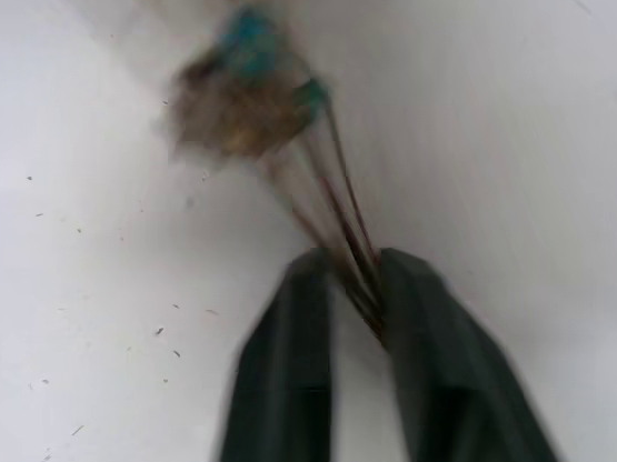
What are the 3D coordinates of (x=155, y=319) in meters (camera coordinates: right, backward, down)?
(-0.038, -0.110, 0.022)

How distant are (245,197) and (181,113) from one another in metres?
0.024

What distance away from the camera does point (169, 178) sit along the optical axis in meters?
0.105

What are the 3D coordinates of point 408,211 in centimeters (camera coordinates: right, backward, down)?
(2.4, -10.6, -0.5)

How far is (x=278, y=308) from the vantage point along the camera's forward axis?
3.09 inches

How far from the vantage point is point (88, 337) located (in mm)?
109

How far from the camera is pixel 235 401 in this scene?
6.5cm

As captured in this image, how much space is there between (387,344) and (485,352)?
22 millimetres

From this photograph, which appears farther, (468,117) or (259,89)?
(468,117)

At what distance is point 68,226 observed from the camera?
10.6cm

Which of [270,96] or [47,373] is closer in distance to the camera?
[270,96]

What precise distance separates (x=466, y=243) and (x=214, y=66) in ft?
0.234

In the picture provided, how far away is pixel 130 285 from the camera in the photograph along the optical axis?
0.107 meters

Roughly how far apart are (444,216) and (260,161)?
4.7 centimetres

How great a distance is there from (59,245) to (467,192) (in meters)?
0.102

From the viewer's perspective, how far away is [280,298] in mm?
81

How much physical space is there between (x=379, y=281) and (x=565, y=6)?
0.088 meters

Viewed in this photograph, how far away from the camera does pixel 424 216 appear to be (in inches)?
4.21

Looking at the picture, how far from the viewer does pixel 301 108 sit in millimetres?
89

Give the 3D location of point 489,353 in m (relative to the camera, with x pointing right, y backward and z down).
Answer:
(0.030, -0.073, 0.021)
